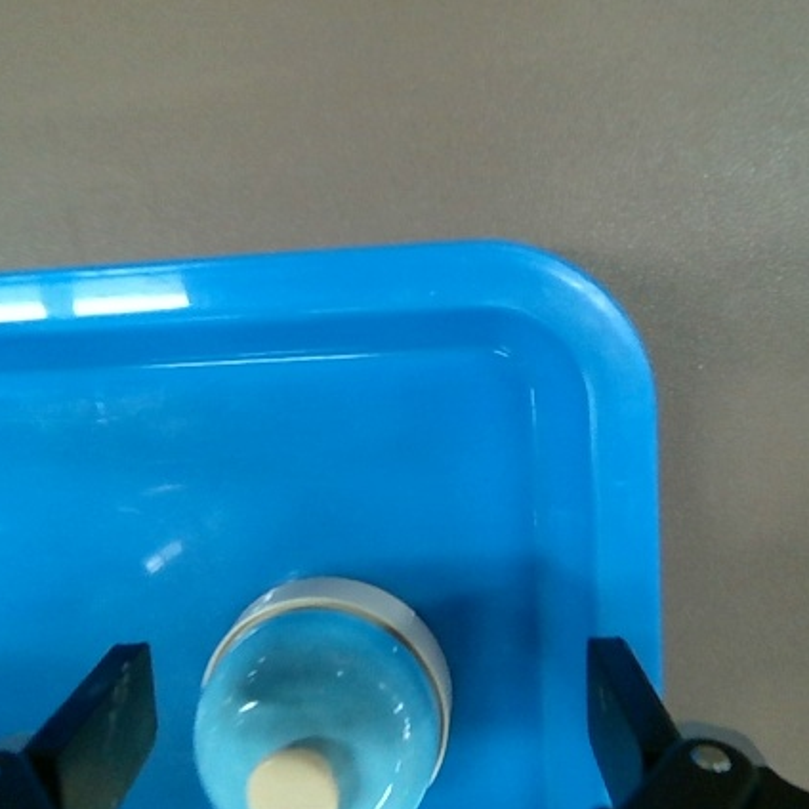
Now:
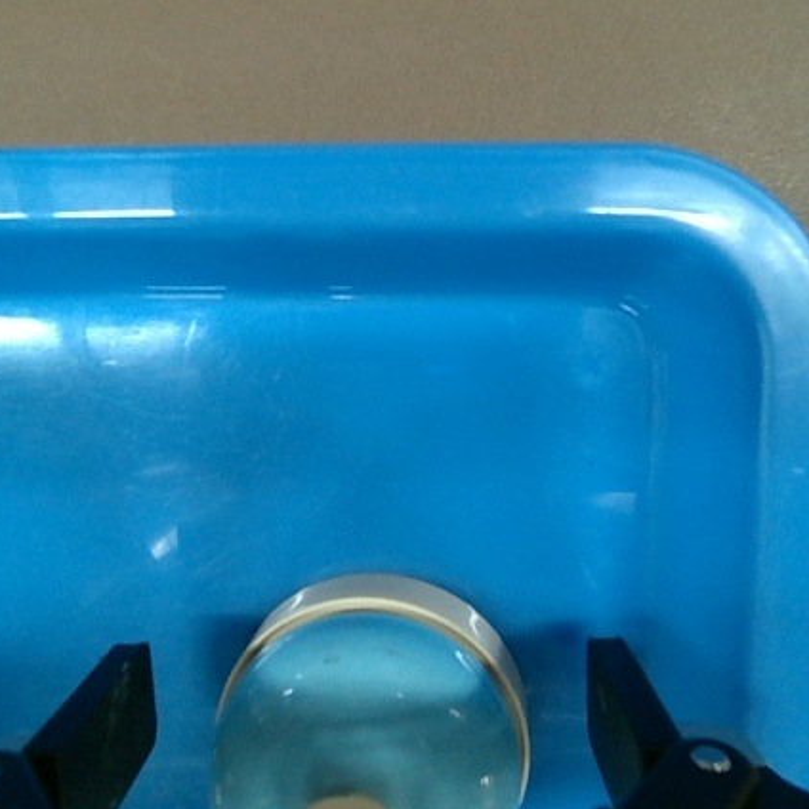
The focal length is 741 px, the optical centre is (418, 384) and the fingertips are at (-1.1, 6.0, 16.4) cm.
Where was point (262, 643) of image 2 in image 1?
[234, 635]
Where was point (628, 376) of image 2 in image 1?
[508, 408]
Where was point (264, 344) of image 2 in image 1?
[231, 399]
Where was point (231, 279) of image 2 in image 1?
[204, 351]
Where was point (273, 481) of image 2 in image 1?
[241, 506]
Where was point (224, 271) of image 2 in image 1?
[196, 347]
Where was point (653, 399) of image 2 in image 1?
[527, 425]
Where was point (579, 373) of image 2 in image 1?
[470, 408]
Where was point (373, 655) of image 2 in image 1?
[316, 642]
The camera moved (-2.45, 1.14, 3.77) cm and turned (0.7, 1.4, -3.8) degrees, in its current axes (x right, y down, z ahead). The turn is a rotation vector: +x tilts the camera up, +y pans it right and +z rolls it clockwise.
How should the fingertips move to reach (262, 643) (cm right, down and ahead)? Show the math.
In image 1: (234, 635)
Lens distortion: small
Without the rotation = (234, 635) rotated by (-0.7, -1.4, 3.8) degrees = (197, 633)
Parallax in x = 197 − 262 = -65 px
Pixels from centre = 197 − 418 = -221 px
Depth = (focal length × move right − pixels from centre × move ahead) ÷ parallax = (741 × (-2.45) − (-221) × 3.77) ÷ (-65) = (-1815.45 − (-833.17)) ÷ (-65) = -982.28 ÷ (-65) = 15.1 cm
Right of the camera = (x − centre x) × depth ÷ focal length = (262 − 418) × 15.1 ÷ 741 = -3.2 cm
Down from the camera = (y − centre y) × depth ÷ focal length = (643 − 384) × 15.1 ÷ 741 = 5.3 cm
From the fingertips = (right, down, depth) − fingertips = (-3.2, 5.3, 15.1) − (-1.1, 6.0, 16.4) = (-2.1, -0.7, -1.3) cm
Would closing now pinch that exact spot? maybe
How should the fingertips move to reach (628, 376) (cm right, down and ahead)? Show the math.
In image 1: (508, 408)
Lens distortion: small
Without the rotation = (508, 408) rotated by (-0.7, -1.4, 3.8) degrees = (488, 422)
Parallax in x = 488 − 628 = -140 px
Pixels from centre = 488 − 418 = 70 px
Depth = (focal length × move right − pixels from centre × move ahead) ÷ parallax = (741 × (-2.45) − 70 × 3.77) ÷ (-140) = (-1815.45 − 263.9) ÷ (-140) = -2079.35 ÷ (-140) = 14.9 cm
Right of the camera = (x − centre x) × depth ÷ focal length = (628 − 418) × 14.9 ÷ 741 = 4.2 cm
Down from the camera = (y − centre y) × depth ÷ focal length = (376 − 384) × 14.9 ÷ 741 = -0.2 cm
From the fingertips = (right, down, depth) − fingertips = (4.2, -0.2, 14.9) − (-1.1, 6.0, 16.4) = (5.3, -6.2, -1.5) cm
Would closing now pinch that exact spot? no
